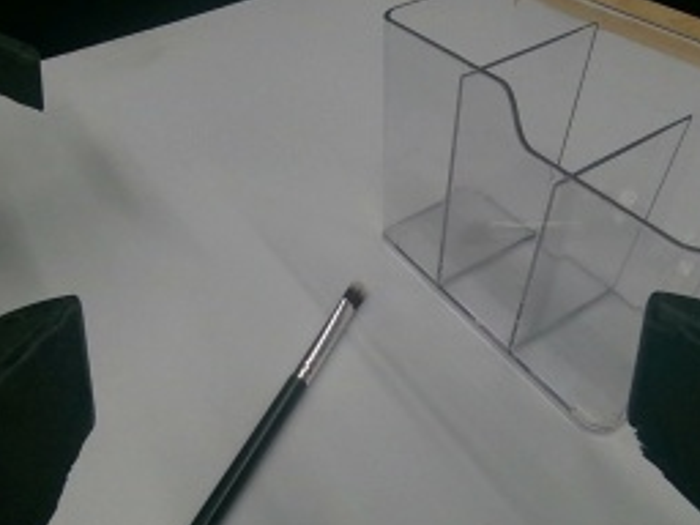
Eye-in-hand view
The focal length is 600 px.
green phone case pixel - Not in view.
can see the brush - Yes.
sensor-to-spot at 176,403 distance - 22cm.
